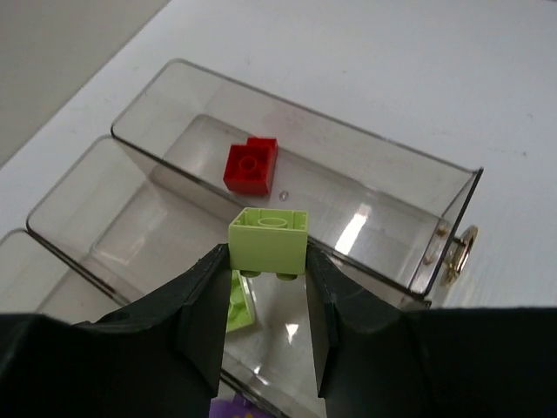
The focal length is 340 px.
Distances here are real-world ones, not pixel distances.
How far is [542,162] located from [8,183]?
43.7 centimetres

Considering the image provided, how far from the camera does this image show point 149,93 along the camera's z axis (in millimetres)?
248

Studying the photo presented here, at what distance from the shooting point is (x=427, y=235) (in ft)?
0.78

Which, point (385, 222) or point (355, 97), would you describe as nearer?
point (385, 222)

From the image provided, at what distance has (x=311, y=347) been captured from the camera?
21.5 centimetres

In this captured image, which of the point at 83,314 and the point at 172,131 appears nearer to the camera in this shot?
the point at 83,314

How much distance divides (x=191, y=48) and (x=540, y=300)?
361 millimetres

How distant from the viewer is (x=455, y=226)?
0.592 ft

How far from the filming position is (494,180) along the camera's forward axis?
0.25 meters

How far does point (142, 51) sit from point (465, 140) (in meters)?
0.32

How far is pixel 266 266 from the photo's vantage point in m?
0.14

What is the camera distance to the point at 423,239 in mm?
236

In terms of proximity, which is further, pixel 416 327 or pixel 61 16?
pixel 61 16

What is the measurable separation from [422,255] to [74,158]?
0.30m

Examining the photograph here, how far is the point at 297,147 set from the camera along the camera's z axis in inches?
10.97

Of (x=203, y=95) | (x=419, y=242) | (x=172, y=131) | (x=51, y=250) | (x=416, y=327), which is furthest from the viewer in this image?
(x=203, y=95)

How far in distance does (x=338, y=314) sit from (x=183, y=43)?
35.4 centimetres

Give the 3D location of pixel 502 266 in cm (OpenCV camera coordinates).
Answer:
(14.6, 3.4, 22.3)

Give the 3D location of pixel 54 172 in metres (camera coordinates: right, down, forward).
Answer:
(-0.199, -0.036, 0.296)

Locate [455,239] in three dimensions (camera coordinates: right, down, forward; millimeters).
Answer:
(101, 15, 196)

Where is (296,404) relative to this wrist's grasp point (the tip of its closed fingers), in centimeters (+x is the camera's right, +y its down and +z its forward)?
(1.5, 9.8, 5.3)

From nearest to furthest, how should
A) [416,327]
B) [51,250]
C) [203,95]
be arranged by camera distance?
1. [416,327]
2. [51,250]
3. [203,95]

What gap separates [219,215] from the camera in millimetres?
261

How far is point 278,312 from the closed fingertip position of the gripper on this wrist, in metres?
0.09

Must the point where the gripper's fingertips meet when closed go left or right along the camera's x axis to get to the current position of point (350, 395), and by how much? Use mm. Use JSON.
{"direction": "right", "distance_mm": 19}

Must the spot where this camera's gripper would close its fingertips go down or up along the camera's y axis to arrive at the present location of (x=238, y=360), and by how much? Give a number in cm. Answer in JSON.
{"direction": "down", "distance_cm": 7.8}

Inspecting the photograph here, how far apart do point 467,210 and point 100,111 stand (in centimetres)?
32.8
